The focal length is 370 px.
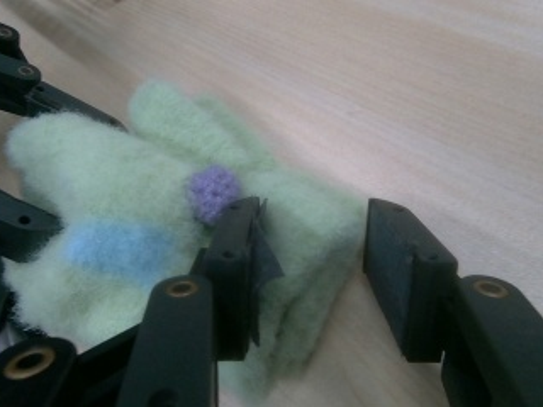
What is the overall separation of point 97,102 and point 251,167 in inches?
5.26

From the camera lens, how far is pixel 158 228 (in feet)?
0.295

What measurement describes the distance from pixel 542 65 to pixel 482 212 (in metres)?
0.055

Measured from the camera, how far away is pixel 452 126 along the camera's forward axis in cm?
12.2

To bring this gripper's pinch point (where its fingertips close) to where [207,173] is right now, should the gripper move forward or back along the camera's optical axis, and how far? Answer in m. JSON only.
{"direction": "back", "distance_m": 0.020}

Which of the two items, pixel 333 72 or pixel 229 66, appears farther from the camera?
pixel 229 66

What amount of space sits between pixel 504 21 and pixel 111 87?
0.587 feet

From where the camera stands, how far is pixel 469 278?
0.069 meters

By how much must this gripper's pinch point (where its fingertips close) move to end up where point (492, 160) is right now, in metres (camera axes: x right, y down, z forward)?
(0.058, -0.022, 0.002)

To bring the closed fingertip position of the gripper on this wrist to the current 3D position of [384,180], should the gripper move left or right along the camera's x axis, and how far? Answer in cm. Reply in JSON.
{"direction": "right", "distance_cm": 2.7}

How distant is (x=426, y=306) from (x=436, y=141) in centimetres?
7.1

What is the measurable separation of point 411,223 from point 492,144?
2.23 inches

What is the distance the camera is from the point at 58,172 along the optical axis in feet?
0.306

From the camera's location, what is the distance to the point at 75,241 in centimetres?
8.8

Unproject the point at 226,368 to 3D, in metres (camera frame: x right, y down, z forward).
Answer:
(-0.011, 0.042, 0.094)

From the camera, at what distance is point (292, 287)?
0.291ft

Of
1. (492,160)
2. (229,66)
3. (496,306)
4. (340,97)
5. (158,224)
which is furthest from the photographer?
(229,66)

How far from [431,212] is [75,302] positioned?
0.336 ft

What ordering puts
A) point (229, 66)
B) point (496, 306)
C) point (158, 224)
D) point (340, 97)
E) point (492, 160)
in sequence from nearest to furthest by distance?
point (496, 306)
point (158, 224)
point (492, 160)
point (340, 97)
point (229, 66)

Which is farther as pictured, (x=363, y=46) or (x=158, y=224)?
(x=363, y=46)

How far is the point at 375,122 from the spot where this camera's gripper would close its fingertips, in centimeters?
5.0

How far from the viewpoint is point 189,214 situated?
91mm

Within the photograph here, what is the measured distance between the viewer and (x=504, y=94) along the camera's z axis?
0.393ft

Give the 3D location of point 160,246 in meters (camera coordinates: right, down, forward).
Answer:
(-0.027, 0.011, 0.091)

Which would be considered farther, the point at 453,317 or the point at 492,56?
the point at 492,56

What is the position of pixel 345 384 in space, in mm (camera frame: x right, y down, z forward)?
(21, 53, 106)

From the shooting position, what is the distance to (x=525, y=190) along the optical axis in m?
0.107
